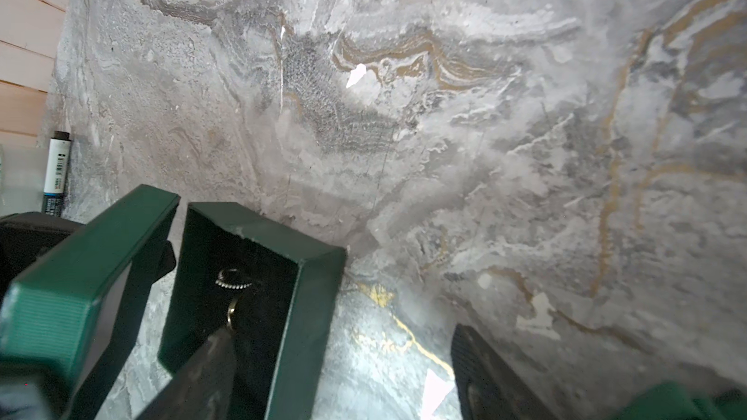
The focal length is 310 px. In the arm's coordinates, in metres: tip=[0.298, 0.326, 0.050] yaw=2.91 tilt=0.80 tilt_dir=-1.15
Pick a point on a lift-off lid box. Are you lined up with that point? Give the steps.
Lift-off lid box: at (305, 303)
Going straight down, the gripper lands at: (401, 312)
Error right in the picture: about -0.030 m
Error up in the picture: about 0.004 m
Picture right, in the arm's axes = (cos(yaw), sin(yaw)) = (cos(2.91), sin(2.91)) = (-0.973, 0.230)
Picture up, in the arm's axes = (-sin(yaw), cos(yaw)) = (-0.230, -0.973)
Move = error right * picture right + error up * picture up = -0.030 * (-0.973, 0.230) + 0.004 * (-0.230, -0.973) = (0.028, -0.011) m
Goal = tip + move = (0.298, 0.326) + (0.028, -0.011) = (0.326, 0.315) m
Distance to move = sqrt(0.028^2 + (-0.011)^2) = 0.030 m
Lined up (within 0.02 m)? 0.030 >= 0.02, so no
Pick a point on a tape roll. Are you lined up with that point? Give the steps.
Tape roll: at (9, 179)
Going straight down, the gripper lands at: (401, 312)
Error right in the picture: about -0.435 m
Error up in the picture: about 0.071 m
Picture right, in the arm's axes = (cos(yaw), sin(yaw)) = (cos(2.91), sin(2.91)) = (-0.973, 0.230)
Picture up, in the arm's axes = (-sin(yaw), cos(yaw)) = (-0.230, -0.973)
Move = error right * picture right + error up * picture up = -0.435 * (-0.973, 0.230) + 0.071 * (-0.230, -0.973) = (0.407, -0.169) m
Goal = tip + move = (0.298, 0.326) + (0.407, -0.169) = (0.705, 0.157) m
Distance to move = sqrt(0.407^2 + (-0.169)^2) = 0.441 m
Lined up (within 0.02 m)? 0.441 >= 0.02, so no
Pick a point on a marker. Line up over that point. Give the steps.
Marker: at (56, 175)
Going straight down, the gripper lands at: (401, 312)
Error right in the picture: about -0.394 m
Error up in the picture: about 0.075 m
Picture right, in the arm's axes = (cos(yaw), sin(yaw)) = (cos(2.91), sin(2.91)) = (-0.973, 0.230)
Picture up, in the arm's axes = (-sin(yaw), cos(yaw)) = (-0.230, -0.973)
Move = error right * picture right + error up * picture up = -0.394 * (-0.973, 0.230) + 0.075 * (-0.230, -0.973) = (0.366, -0.164) m
Goal = tip + move = (0.298, 0.326) + (0.366, -0.164) = (0.664, 0.162) m
Distance to move = sqrt(0.366^2 + (-0.164)^2) = 0.401 m
Lined up already (within 0.02 m)? 0.401 >= 0.02, so no
